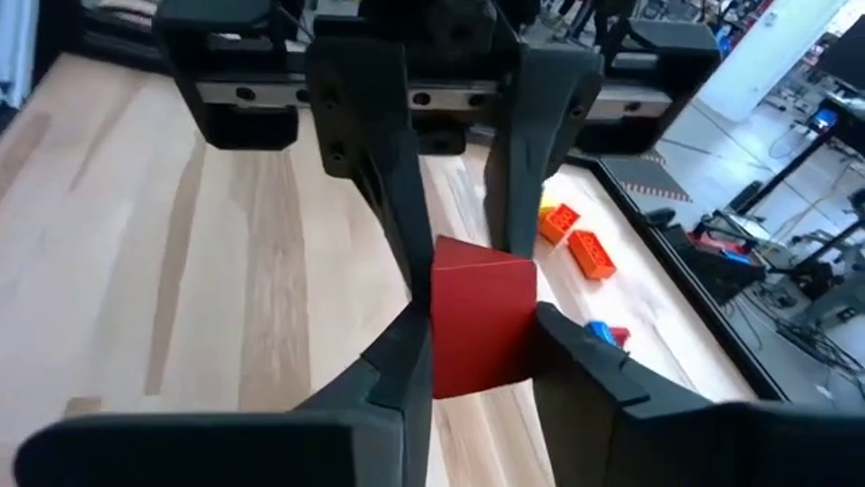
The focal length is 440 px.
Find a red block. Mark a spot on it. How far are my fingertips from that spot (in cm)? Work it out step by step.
Where the fingertips would meet: at (483, 318), depth ≈ 10.9 cm
Red block: at (484, 279), depth ≈ 9.9 cm
Forward = object depth − fingertip depth = 9.9 − 10.9 = -1.0 cm
Right of the fingertips ≈ -0.1 cm
Down from the fingertips ≈ -1.0 cm
Distance = √(forward² + right² + down²) = √((-1.0)² + (-0.1)² + (-1.0)²) = 1.4 cm
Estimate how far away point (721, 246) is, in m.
1.981
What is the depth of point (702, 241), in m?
1.931
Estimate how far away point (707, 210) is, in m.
3.366
